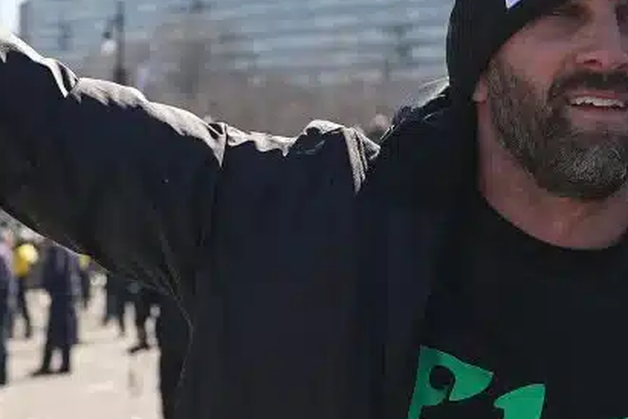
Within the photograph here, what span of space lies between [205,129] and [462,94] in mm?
424

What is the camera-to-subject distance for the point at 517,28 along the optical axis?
237 centimetres

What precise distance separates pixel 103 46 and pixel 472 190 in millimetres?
39504

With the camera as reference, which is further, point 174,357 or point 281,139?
point 174,357

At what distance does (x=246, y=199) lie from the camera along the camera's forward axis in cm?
221

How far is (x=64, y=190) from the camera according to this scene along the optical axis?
7.21 ft

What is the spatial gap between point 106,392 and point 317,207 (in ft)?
52.3

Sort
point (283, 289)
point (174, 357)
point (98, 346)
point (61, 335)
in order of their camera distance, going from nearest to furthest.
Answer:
point (283, 289) → point (174, 357) → point (61, 335) → point (98, 346)

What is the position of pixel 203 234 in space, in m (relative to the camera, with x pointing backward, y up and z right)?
(-2.22, -0.03, -0.15)

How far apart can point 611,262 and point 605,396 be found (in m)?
0.23

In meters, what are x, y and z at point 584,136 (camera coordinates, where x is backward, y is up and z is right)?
(-2.30, 0.10, 0.38)

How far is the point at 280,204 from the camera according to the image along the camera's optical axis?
2.20 meters

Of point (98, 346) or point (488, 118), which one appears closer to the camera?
point (488, 118)

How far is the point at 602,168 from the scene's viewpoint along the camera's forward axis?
90.1 inches

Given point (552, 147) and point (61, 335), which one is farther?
point (61, 335)

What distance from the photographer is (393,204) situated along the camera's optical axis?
2240mm

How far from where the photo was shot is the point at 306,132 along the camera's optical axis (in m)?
2.39

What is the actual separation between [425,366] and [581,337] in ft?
0.75

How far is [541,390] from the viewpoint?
2235mm

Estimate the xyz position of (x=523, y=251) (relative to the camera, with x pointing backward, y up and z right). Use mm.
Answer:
(-2341, -60, 299)

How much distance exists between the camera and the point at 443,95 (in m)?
2.57

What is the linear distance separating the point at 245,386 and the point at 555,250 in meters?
0.53

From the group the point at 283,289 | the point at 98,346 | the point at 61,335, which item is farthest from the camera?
the point at 98,346
